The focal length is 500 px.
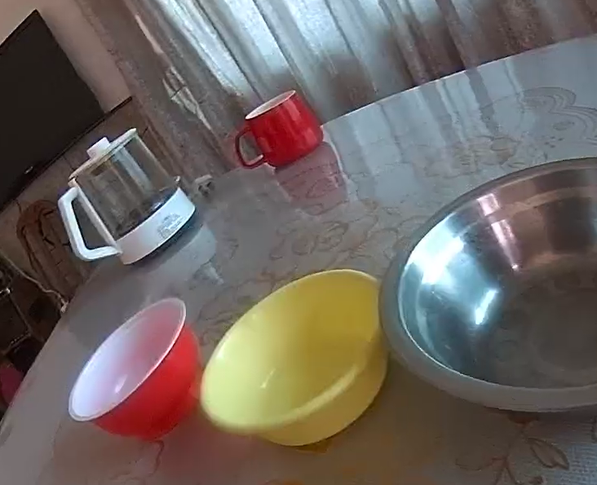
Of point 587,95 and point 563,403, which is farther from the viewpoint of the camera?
point 587,95

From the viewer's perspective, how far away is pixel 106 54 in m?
1.860

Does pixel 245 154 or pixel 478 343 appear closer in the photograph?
pixel 478 343

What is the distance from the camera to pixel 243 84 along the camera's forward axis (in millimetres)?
1843

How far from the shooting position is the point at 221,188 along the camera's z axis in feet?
2.586

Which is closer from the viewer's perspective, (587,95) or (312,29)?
(587,95)

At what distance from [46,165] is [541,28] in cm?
207.7

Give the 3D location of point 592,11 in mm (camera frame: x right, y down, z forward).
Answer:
(879, -830, 1318)

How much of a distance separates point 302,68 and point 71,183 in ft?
4.211

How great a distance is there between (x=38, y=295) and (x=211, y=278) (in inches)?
92.63

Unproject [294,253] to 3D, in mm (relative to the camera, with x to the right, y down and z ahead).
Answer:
(-3, 10, 458)

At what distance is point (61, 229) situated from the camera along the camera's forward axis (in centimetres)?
225.5

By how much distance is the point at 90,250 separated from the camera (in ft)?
2.175

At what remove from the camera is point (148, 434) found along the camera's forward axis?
0.331 m

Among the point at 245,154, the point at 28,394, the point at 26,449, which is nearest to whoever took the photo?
the point at 26,449

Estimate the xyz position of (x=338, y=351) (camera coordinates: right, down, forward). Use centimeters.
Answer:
(2.4, 6.6, 29.9)

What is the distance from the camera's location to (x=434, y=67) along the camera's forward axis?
1708 mm

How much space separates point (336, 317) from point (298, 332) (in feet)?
0.091

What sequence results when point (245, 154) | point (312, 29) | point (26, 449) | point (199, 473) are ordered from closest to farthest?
point (199, 473) < point (26, 449) < point (245, 154) < point (312, 29)

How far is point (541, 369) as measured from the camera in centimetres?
21.1

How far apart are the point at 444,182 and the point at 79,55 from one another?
1.950 meters

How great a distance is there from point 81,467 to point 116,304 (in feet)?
0.964

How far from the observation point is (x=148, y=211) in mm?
684
